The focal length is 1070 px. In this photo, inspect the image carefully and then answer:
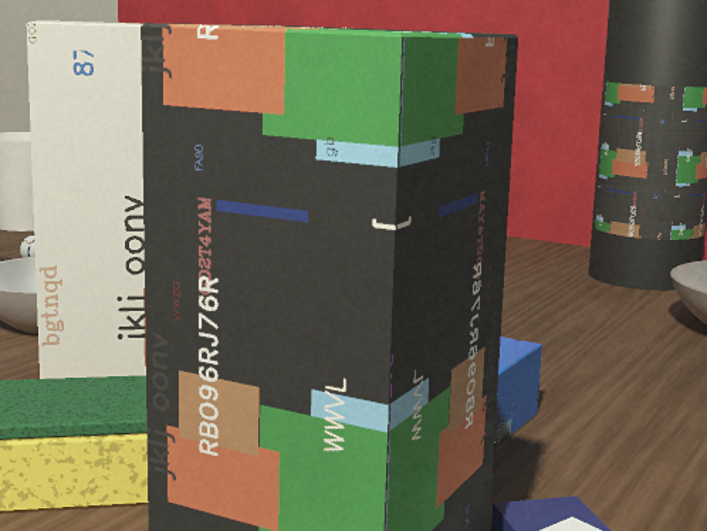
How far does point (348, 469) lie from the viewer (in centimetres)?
25.8

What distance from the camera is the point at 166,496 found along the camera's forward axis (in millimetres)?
287

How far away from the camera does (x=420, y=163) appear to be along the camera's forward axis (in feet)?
0.814

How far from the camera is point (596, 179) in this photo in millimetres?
842

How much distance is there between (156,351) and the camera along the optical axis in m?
0.279

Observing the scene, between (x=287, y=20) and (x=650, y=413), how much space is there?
0.665 meters

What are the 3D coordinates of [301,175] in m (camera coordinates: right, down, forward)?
(-0.012, -0.021, 0.249)

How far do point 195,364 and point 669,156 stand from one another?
59.8cm

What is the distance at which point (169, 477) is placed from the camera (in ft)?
0.936

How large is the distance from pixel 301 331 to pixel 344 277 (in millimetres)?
19

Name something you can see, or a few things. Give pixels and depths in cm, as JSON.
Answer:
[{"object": "sponge", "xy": [64, 445], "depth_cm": 42.6}, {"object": "box", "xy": [88, 198], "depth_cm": 52.0}]

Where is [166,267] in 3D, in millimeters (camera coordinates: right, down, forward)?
(-47, 1, 273)

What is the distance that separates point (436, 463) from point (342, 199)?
8.0 centimetres

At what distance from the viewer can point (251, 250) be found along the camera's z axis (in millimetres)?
260

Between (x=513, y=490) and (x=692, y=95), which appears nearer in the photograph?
(x=513, y=490)

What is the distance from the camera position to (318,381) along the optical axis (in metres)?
0.258
